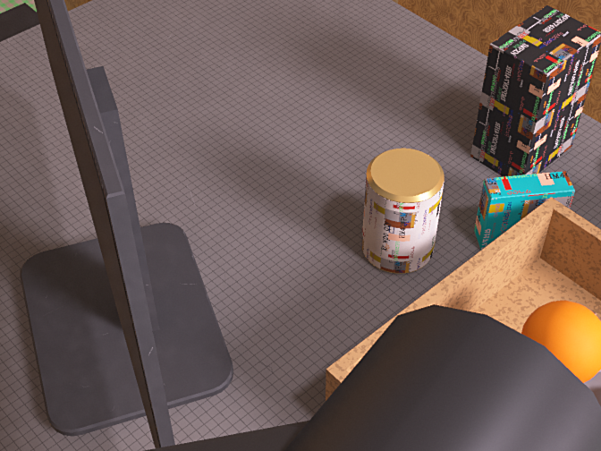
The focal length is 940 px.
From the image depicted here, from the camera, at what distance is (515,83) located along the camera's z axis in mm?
957

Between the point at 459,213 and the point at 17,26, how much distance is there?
168.9 centimetres

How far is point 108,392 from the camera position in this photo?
84.7 cm

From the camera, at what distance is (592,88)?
153.8 centimetres

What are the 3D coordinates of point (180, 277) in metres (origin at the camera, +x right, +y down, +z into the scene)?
(-0.119, 0.052, 0.937)

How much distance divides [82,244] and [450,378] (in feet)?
2.456

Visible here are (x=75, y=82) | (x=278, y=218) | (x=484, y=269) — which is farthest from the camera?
(x=278, y=218)

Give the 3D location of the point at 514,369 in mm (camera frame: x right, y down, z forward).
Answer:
(62, 41, 271)

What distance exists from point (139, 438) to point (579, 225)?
45.1 centimetres

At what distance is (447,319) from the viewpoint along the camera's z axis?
0.288m

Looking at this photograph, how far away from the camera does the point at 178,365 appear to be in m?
0.866

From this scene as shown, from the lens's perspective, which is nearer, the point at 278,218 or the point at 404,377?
the point at 404,377

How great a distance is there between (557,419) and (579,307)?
1.774 feet

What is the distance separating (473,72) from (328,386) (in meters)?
0.532

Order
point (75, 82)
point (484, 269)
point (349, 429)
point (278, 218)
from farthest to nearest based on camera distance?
point (278, 218), point (484, 269), point (75, 82), point (349, 429)

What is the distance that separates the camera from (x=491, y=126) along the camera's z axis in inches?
40.04

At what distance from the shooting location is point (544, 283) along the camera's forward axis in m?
0.939

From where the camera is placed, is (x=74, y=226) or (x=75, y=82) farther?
(x=74, y=226)

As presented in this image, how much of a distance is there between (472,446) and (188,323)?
66.4 centimetres

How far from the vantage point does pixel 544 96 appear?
94.3cm

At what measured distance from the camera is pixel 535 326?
78.3 centimetres

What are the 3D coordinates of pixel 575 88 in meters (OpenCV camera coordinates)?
(0.290, -0.145, 0.992)

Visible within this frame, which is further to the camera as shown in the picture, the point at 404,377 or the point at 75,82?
the point at 75,82
